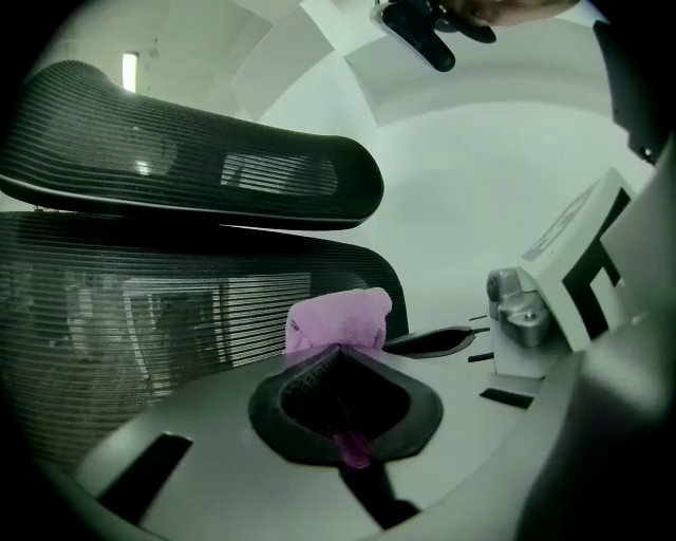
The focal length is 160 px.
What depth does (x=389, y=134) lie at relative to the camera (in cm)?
34.0

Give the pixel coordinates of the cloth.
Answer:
(339, 321)

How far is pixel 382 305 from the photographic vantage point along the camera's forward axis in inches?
4.95

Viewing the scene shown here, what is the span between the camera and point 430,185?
0.298 metres

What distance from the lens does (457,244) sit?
11.07 inches

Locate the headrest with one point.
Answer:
(210, 174)

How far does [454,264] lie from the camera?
0.287 meters

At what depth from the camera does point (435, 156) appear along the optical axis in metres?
0.280

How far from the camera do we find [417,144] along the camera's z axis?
0.300 m

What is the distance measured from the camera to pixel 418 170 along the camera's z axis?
308mm
